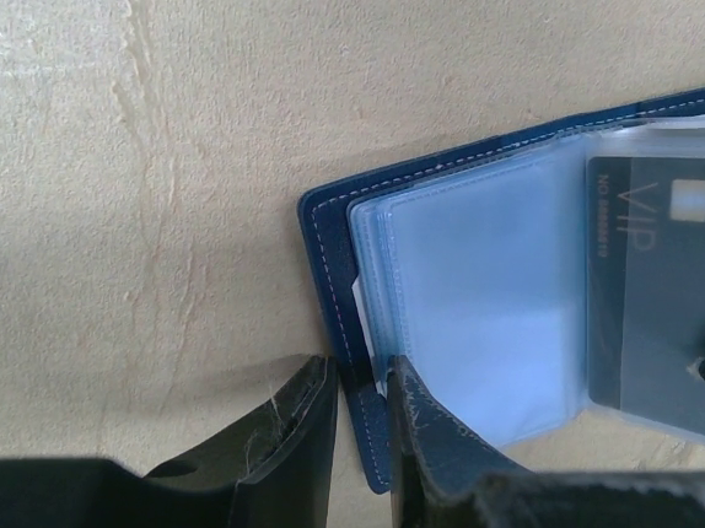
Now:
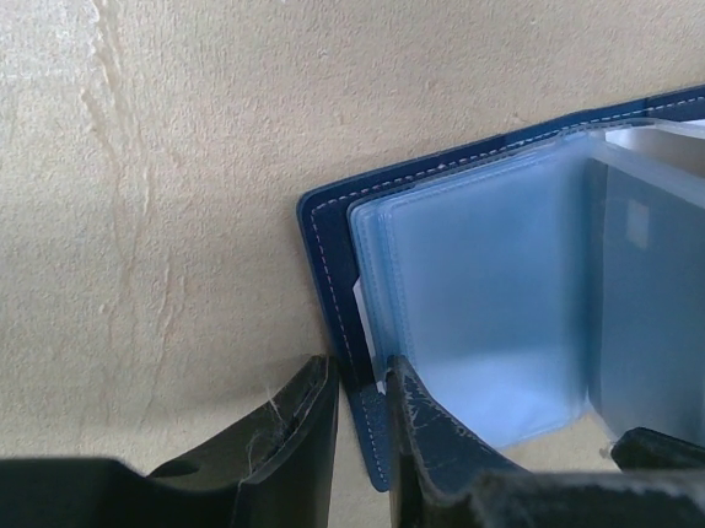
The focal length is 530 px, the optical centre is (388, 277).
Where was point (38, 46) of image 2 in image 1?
[73, 39]
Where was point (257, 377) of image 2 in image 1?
[272, 367]
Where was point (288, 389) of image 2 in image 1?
on the gripper
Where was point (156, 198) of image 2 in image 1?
[181, 188]
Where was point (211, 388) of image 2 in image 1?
[230, 376]
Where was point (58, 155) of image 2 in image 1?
[88, 145]
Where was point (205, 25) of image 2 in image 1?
[232, 20]
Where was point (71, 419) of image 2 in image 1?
[94, 404]
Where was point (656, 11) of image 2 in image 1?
[666, 11]
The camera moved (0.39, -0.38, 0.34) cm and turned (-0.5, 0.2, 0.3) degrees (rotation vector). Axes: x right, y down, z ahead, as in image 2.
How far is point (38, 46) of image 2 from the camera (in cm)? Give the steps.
Match in image 1: (73, 39)
Lens distortion: small
Without the rotation = (73, 39) rotated by (0.5, -0.2, -0.3) degrees = (68, 35)
Parallax in x = 68 - 38 = 30 px
Pixels from centre = 68 - 388 = -320 px
Depth = (focal length * move right - pixels from centre * move ahead) / parallax = (530 * 0.39 - (-320) * 0.34) / 30 = (206.7 - (-108.8)) / 30 = 315.5 / 30 = 10.5 cm
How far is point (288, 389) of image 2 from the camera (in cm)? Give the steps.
Match in image 1: it moves with the camera, so can't triangulate
Depth ≈ 11.2 cm
